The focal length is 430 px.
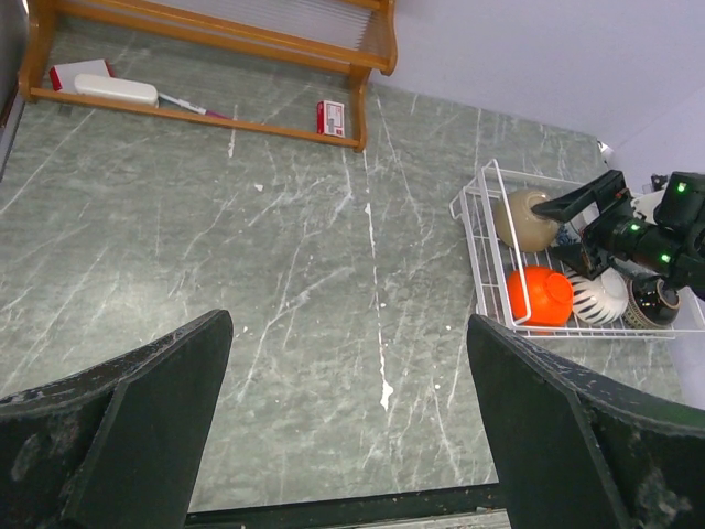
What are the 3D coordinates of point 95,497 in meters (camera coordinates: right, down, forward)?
(-0.045, 0.041, 0.075)

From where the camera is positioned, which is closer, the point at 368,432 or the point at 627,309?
the point at 368,432

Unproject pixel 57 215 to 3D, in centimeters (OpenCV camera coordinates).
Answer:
(-37.6, -6.7, 54.7)

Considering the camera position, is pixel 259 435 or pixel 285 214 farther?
pixel 285 214

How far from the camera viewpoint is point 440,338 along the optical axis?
0.662 metres

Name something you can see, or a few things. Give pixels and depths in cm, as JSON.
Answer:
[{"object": "dark bowl", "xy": [652, 303], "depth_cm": 71.9}]

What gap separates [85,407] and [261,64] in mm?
789

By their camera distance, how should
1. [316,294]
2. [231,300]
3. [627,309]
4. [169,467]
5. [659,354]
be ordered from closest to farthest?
[169,467] → [231,300] → [316,294] → [627,309] → [659,354]

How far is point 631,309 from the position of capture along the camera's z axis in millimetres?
726

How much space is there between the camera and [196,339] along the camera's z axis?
11.9cm

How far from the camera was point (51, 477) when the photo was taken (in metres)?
0.065

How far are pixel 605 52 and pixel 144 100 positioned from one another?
79.5 centimetres

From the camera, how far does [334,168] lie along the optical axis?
0.720m

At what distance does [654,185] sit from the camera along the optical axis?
24.32 inches

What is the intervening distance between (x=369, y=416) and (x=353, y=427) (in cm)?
2.8

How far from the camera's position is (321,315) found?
2.012 feet

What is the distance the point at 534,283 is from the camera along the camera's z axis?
2.148ft

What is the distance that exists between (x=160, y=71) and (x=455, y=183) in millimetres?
535
